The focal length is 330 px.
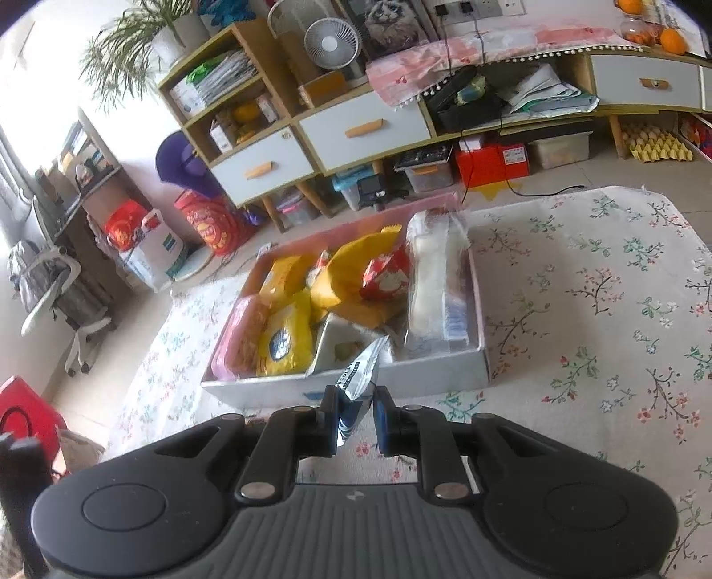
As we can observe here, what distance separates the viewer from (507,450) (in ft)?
0.222

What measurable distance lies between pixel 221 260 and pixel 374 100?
0.956 m

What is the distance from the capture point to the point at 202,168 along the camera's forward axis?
3.594ft

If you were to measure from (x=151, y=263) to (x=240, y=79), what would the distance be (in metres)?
1.063

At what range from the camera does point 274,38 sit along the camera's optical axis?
2.603 feet

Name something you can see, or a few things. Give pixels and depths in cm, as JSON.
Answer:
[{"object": "foil sachet", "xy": [362, 374], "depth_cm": 13.7}, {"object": "white roll", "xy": [434, 285], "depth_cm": 22.7}, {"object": "white carton", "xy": [342, 343], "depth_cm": 23.9}]

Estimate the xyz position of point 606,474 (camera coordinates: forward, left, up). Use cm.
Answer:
(5.0, -5.4, -3.4)

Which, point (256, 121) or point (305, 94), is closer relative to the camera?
point (305, 94)

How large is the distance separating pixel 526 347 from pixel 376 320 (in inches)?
4.49

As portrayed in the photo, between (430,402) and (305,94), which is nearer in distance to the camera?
(430,402)

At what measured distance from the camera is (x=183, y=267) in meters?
1.566

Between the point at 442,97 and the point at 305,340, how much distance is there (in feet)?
2.734

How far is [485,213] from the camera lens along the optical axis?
34.3cm

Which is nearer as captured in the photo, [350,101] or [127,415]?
[127,415]

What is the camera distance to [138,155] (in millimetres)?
1289

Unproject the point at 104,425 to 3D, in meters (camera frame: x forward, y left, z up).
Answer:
(1.033, 1.058, -0.464)

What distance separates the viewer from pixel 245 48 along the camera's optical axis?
27.63 inches

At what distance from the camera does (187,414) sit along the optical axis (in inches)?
13.35
